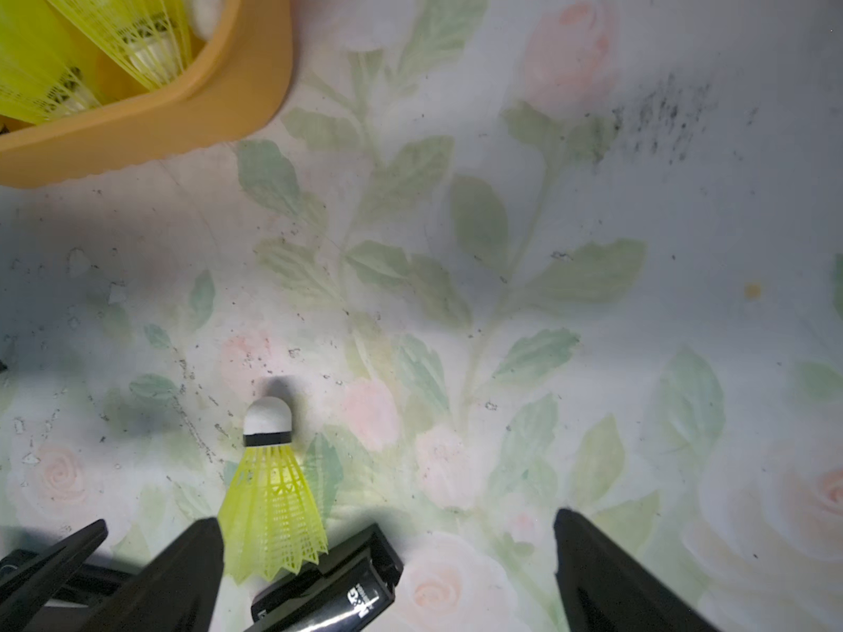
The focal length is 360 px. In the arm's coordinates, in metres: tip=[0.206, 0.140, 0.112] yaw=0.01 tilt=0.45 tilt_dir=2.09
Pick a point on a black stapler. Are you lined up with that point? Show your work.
Black stapler: pixel (339, 591)
Spot straight below the gripper: (424, 410)
Gap right in the picture ≈ -0.039 m
Gap up in the picture ≈ -0.082 m
Picture right, in the arm's axes = (cos(yaw), sin(yaw)) = (cos(0.01), sin(0.01)) = (1.000, 0.010)
Picture up, in the arm's axes = (-sin(yaw), cos(yaw)) = (-0.010, 1.000)
Move = gap right * picture right + gap up * picture up = -0.039 * (1.000, 0.010) + (-0.082) * (-0.010, 1.000) = (-0.038, -0.082) m
Goal = tip + move = (0.206, 0.140) + (-0.038, -0.082) = (0.168, 0.058) m
Distance to move = sqrt((-0.038)^2 + (-0.082)^2) = 0.090 m
Lined up (within 0.02 m)? 0.090 >= 0.02, so no
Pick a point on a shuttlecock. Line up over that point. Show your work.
Shuttlecock: pixel (269, 519)
Spot straight below the gripper: (424, 410)
Gap right in the picture ≈ -0.074 m
Gap up in the picture ≈ -0.048 m
Picture right, in the arm's axes = (cos(yaw), sin(yaw)) = (cos(0.01), sin(0.01)) = (1.000, 0.010)
Picture up, in the arm's axes = (-sin(yaw), cos(yaw)) = (-0.010, 1.000)
Move = gap right * picture right + gap up * picture up = -0.074 * (1.000, 0.010) + (-0.048) * (-0.010, 1.000) = (-0.074, -0.049) m
Goal = tip + move = (0.206, 0.140) + (-0.074, -0.049) = (0.132, 0.091) m
Distance to move = sqrt((-0.074)^2 + (-0.049)^2) = 0.089 m
Lined up to begin with (within 0.02 m)? 0.089 >= 0.02, so no
